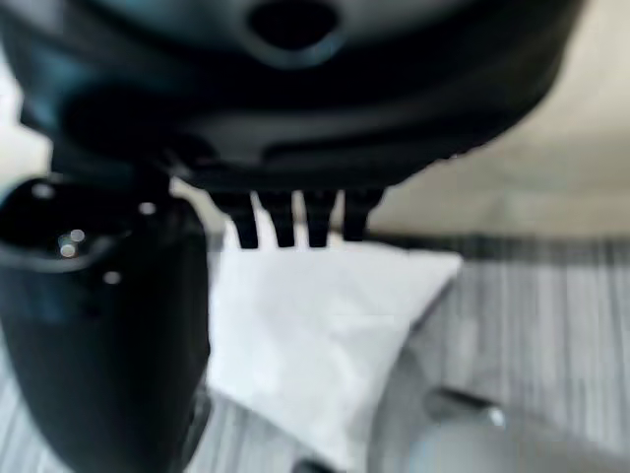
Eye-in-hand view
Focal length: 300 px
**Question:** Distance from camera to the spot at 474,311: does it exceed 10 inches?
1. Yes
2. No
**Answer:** 1

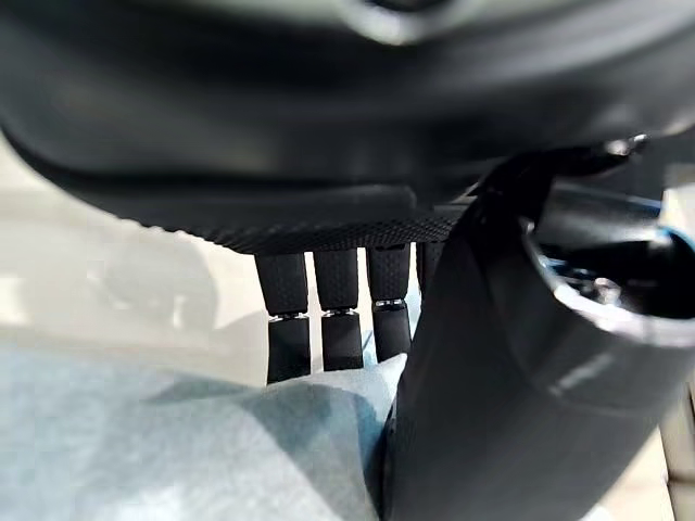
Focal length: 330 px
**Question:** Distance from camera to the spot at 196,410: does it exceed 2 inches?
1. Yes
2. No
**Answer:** 1

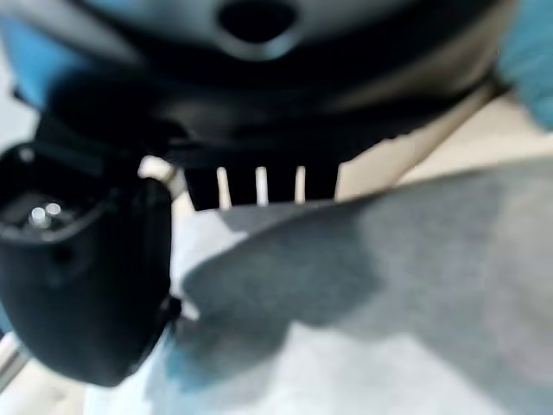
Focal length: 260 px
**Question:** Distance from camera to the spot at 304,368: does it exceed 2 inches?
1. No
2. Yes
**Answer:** 2

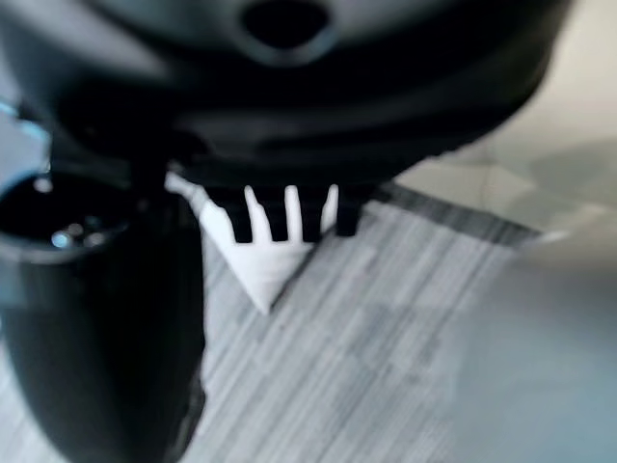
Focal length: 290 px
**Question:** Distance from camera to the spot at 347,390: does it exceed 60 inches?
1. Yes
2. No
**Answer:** 2

